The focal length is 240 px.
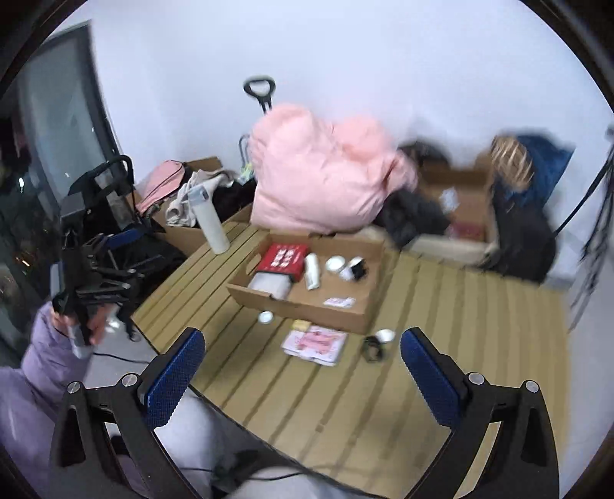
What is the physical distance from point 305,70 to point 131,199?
1461mm

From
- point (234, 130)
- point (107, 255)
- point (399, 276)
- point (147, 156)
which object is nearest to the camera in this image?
point (399, 276)

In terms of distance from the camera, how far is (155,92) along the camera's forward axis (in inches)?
46.66

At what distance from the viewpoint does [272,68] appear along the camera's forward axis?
85.5 cm

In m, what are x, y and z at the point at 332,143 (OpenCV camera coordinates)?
(0.099, -0.392, 0.720)

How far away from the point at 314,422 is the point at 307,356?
123mm

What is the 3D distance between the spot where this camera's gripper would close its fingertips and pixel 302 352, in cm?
30.7

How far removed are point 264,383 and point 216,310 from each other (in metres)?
0.243

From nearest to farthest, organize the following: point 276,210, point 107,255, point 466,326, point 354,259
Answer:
point 466,326
point 354,259
point 276,210
point 107,255

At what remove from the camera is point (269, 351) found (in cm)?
44.6

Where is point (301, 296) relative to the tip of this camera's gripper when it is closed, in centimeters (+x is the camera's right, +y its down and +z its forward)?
(-0.4, 4.7, 40.7)

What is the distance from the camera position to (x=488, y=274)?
0.455 m

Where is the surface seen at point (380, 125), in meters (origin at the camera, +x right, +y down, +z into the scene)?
(0.305, -0.534, 0.789)

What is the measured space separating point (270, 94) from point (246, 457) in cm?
140.0

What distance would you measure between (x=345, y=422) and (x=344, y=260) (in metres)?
0.387

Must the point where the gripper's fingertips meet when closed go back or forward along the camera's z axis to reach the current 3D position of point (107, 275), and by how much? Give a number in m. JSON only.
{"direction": "forward", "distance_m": 0.079}

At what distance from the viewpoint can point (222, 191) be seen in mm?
935

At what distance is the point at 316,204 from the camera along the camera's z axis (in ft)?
2.011

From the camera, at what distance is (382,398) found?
33.0 cm

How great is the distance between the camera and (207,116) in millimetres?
1204

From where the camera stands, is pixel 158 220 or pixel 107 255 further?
pixel 158 220

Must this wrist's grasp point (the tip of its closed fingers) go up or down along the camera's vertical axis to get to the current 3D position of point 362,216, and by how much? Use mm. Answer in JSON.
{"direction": "up", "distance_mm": 155}

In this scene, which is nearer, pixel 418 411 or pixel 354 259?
pixel 418 411

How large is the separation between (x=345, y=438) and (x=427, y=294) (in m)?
0.340

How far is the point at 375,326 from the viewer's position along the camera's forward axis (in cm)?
44.1

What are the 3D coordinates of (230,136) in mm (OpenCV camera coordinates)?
(-440, -752, 1236)

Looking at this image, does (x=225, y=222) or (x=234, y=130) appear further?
(x=234, y=130)
